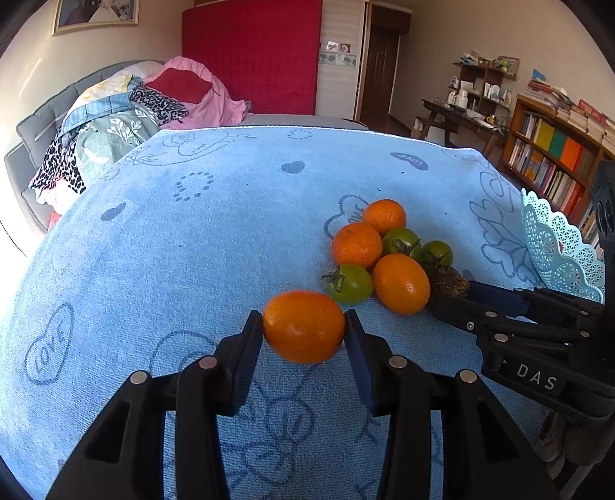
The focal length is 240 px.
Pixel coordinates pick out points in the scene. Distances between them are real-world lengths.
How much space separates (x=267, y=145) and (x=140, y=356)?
344 millimetres

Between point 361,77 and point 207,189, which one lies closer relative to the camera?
point 207,189

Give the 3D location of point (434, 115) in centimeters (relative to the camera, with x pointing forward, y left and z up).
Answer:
(211.9, -141.7, 150.4)

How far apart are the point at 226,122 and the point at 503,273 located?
1857mm

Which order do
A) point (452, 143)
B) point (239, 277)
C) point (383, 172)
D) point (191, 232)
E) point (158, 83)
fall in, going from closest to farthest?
1. point (239, 277)
2. point (191, 232)
3. point (383, 172)
4. point (158, 83)
5. point (452, 143)

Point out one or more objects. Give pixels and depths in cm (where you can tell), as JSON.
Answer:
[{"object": "orange tomato", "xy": [304, 326], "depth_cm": 10.4}, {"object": "basket", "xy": [556, 247]}]

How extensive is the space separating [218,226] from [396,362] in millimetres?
186

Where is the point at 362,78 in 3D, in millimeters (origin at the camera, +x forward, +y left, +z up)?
(2663, -768, 2376)

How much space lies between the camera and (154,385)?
62mm

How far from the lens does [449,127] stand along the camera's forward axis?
2205 millimetres

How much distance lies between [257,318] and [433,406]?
3.34 inches

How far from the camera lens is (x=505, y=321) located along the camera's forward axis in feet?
0.281

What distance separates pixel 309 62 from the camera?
2254 millimetres

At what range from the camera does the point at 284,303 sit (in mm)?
111

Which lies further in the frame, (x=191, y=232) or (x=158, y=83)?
(x=158, y=83)

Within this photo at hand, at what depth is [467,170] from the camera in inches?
14.70

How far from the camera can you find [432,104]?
1.894 meters

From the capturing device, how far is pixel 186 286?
159 mm
